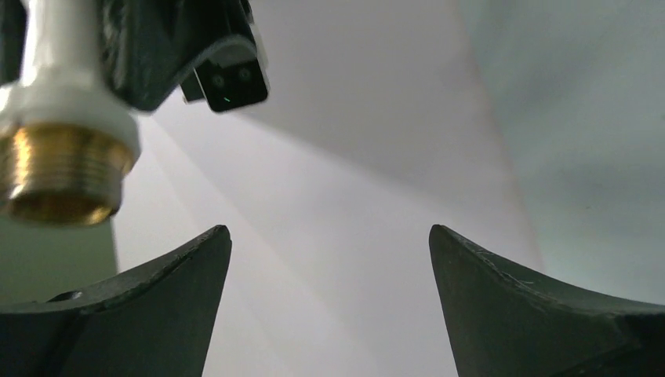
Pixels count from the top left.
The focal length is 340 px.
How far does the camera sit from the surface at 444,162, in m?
0.730 m
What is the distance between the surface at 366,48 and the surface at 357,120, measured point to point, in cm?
17.5 cm
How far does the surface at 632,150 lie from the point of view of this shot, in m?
0.367 m
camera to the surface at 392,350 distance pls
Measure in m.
0.711 m
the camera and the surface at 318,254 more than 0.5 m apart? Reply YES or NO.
YES
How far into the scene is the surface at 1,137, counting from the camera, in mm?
65 mm
